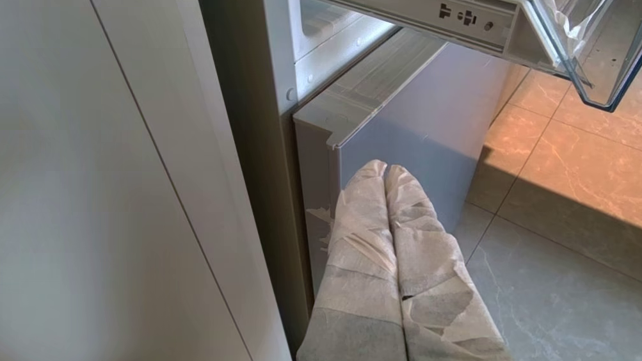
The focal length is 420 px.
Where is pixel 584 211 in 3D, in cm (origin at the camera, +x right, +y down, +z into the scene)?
(83.4, 9.8, 125.6)

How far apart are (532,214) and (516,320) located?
1.236 feet

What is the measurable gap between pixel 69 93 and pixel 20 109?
23 mm

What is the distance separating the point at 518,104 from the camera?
162.0cm

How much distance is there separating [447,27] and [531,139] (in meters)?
1.36

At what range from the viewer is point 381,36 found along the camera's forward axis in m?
0.45

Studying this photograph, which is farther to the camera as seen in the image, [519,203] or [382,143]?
[519,203]

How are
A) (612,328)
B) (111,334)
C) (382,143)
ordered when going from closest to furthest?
(111,334) < (382,143) < (612,328)

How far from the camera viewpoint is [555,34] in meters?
0.26

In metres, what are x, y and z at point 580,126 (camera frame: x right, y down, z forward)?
(0.982, -0.205, 1.521)

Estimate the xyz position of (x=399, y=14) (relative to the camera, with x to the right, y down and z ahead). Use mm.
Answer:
(60, -125, 317)

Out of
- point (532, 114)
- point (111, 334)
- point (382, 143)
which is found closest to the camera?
point (111, 334)

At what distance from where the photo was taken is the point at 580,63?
0.942 feet

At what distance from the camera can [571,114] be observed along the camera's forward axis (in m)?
1.57

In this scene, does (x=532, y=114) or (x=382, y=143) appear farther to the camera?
(x=532, y=114)

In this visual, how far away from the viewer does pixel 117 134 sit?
0.24m

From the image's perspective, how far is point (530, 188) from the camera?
1.33m

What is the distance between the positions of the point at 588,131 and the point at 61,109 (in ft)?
5.65

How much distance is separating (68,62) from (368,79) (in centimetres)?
25.2

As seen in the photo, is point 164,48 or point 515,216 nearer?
point 164,48

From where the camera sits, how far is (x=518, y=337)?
1.00 metres

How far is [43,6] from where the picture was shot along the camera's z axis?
18.6cm

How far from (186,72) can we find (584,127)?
5.447 feet
